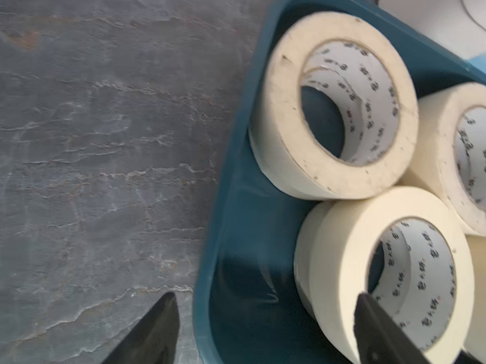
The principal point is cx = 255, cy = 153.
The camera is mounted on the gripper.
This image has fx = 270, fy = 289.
I'm trying to figure out where the art tape roll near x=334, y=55 is compared to the tips of the gripper fingers. Can you give me x, y, z in metres? The axes follow the camera: x right, y down, z forward.

0.052, -0.118, 0.106

